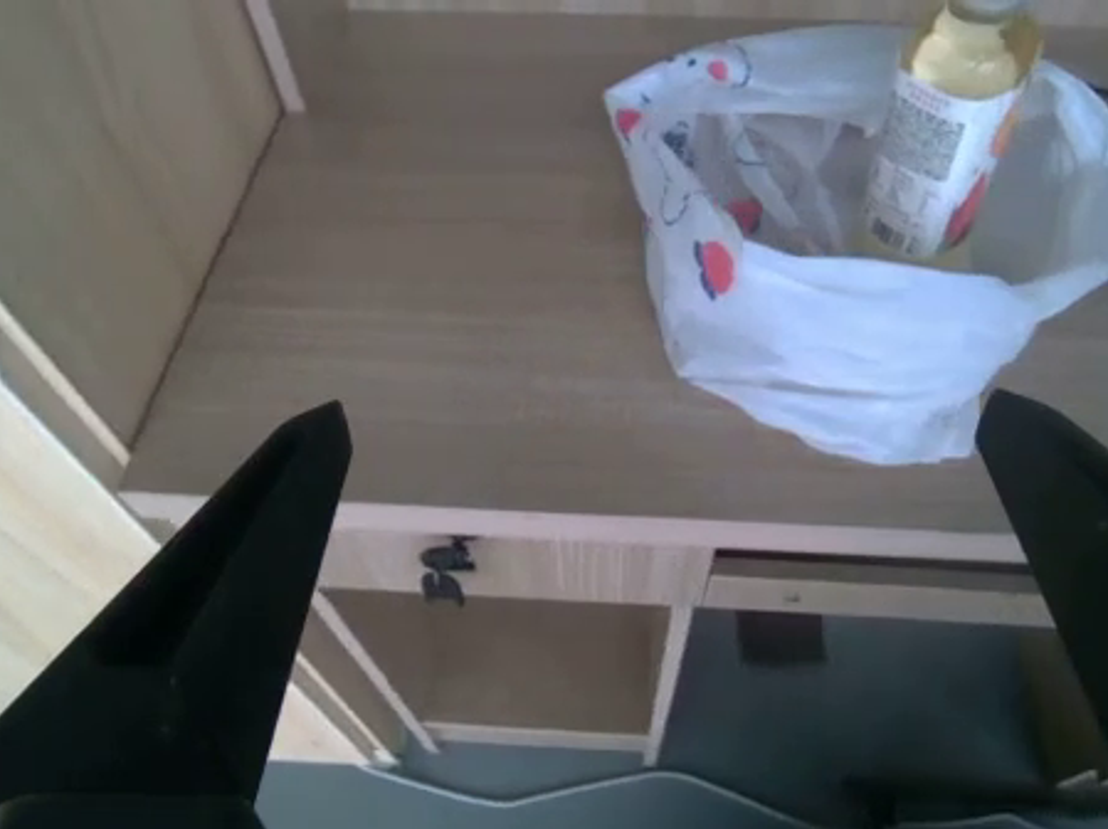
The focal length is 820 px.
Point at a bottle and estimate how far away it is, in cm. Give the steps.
Position in the image: (971, 57)
Opposite edges: (892, 110), (1002, 147)
Span in pixels = sqrt((1002 - 892)**2 + (147 - 110)**2) = 116 px
Real span ~ 6.0 cm
Depth = focal length * real span / span in pixels = 820 * 6.0 / 116 = 42.4 cm
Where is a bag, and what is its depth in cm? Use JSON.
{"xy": [857, 349], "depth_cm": 37.9}
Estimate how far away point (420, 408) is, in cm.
44.1
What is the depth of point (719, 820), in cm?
97.2
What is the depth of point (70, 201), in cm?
37.9
